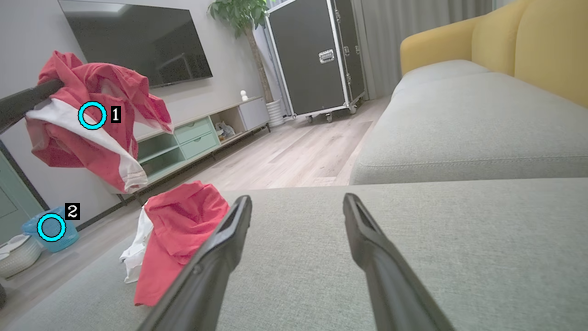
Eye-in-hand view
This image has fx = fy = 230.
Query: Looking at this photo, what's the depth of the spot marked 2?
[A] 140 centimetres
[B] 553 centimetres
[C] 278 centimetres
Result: A
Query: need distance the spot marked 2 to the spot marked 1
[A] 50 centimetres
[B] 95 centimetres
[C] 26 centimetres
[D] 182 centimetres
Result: D
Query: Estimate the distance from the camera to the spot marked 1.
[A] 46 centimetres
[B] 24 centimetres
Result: B
